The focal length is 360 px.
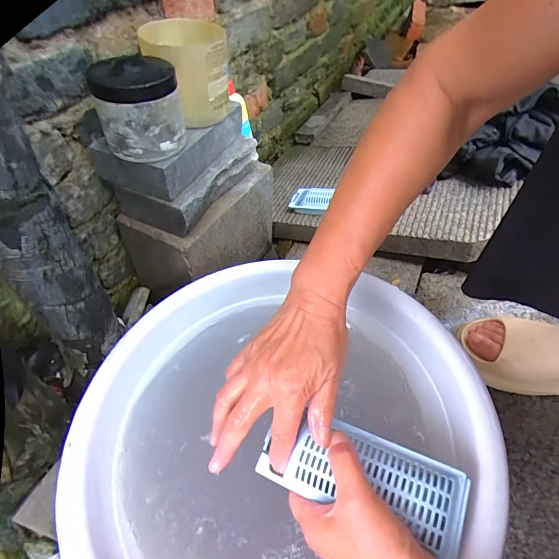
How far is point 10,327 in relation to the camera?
425mm

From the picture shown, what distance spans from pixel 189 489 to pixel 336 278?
25.4 cm

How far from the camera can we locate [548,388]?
0.464 m

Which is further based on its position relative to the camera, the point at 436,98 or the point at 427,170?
the point at 427,170

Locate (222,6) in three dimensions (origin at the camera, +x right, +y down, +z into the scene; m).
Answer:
(-0.089, -0.432, 0.562)

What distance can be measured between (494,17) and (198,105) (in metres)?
0.320

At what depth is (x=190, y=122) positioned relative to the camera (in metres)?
0.448

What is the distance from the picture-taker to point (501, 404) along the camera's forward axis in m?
0.475

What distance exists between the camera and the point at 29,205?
316 millimetres

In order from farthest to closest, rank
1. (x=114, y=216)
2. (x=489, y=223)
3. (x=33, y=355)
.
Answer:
1. (x=489, y=223)
2. (x=114, y=216)
3. (x=33, y=355)

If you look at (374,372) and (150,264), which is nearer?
(374,372)

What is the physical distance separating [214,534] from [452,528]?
0.203m

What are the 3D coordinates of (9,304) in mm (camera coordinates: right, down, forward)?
(-311, 29, 410)

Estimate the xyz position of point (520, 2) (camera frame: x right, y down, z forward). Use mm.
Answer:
(148, -170, 218)

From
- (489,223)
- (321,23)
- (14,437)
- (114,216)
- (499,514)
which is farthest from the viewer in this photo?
(321,23)

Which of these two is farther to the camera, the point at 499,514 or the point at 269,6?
the point at 269,6

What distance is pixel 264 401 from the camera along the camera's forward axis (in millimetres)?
286

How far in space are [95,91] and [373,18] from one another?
116.5 centimetres

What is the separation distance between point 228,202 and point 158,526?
39.4cm

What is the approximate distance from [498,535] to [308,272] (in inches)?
9.05

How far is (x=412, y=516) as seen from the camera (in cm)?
24.6

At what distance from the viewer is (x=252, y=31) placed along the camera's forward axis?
64.9 centimetres

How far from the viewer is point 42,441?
14.24 inches
